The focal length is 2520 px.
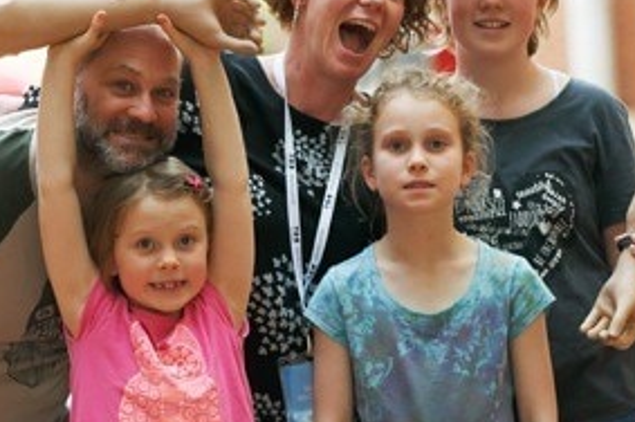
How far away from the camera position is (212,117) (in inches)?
169

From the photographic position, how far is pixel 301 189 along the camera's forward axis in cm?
460

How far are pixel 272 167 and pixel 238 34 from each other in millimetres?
438

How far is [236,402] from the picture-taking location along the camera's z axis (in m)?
4.22

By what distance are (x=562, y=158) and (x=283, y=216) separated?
521 mm

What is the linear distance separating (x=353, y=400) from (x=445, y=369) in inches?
7.4

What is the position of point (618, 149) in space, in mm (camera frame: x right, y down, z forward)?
(557, -114, 4706)

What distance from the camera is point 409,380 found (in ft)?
14.3

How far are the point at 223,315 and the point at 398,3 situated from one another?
685 mm

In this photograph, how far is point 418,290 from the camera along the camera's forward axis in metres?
4.41

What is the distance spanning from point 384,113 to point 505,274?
355 mm

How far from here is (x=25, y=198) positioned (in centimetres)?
428

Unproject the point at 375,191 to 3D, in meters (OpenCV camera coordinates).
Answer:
(0.11, -0.03, 4.58)

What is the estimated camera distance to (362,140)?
4.50 meters

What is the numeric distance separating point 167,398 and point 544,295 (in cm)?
72

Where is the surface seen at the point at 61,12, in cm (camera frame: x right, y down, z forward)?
(-42, -32, 409)

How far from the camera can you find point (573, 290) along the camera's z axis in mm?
4643

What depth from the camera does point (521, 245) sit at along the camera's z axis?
15.2 ft
